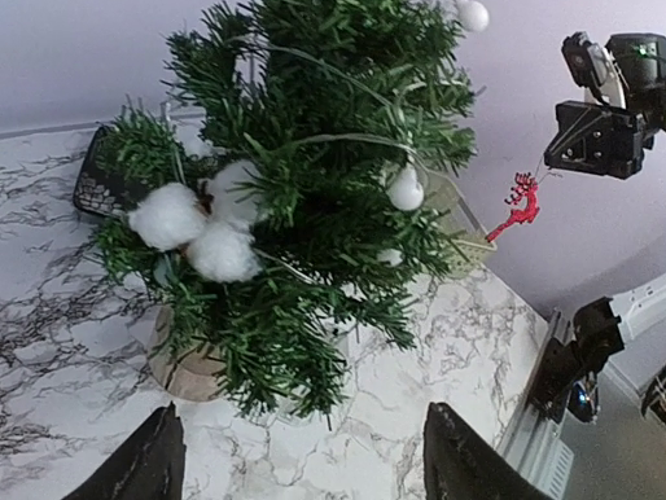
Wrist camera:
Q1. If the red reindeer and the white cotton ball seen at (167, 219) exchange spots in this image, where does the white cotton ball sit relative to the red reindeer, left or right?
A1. right

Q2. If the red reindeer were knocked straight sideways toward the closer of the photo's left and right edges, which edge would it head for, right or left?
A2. right

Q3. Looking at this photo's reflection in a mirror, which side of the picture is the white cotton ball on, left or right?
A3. right

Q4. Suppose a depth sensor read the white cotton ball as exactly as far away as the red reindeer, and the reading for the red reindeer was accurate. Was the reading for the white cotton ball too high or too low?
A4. too high

